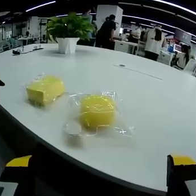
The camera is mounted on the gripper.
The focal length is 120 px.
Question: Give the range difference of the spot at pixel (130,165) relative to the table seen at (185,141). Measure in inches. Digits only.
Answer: -1.7

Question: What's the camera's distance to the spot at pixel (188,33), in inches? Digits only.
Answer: 87.4

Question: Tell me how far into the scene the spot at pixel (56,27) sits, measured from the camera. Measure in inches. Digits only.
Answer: 27.6

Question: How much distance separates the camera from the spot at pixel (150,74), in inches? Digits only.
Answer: 23.7

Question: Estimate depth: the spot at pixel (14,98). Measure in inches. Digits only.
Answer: 11.7

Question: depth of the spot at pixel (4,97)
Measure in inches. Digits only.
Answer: 11.8

